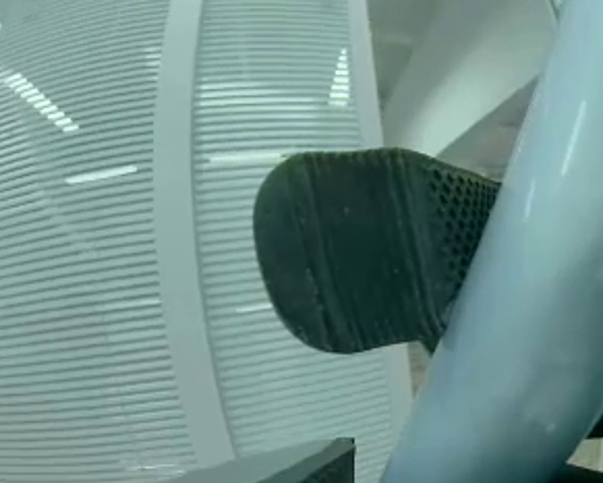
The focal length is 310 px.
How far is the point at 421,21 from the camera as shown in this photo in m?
2.80

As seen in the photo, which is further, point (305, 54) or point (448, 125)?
point (448, 125)

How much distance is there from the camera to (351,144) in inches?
30.61

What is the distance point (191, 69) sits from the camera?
0.76m

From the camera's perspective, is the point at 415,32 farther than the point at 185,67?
Yes

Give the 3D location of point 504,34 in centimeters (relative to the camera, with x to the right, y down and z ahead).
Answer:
(135.8, -160.7, 180.5)

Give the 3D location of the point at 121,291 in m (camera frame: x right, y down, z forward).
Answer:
(-0.405, 0.099, 0.689)

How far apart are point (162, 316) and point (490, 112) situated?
8.562ft

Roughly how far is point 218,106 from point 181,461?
2.722 ft

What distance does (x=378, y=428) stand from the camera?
68.3 centimetres

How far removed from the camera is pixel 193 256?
708mm

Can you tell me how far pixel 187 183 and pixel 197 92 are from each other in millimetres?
232

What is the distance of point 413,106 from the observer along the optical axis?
3510 mm

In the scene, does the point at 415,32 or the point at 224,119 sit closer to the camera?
the point at 224,119

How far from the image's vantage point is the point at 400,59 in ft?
11.13

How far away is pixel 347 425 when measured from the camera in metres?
0.68

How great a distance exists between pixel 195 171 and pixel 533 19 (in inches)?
88.53
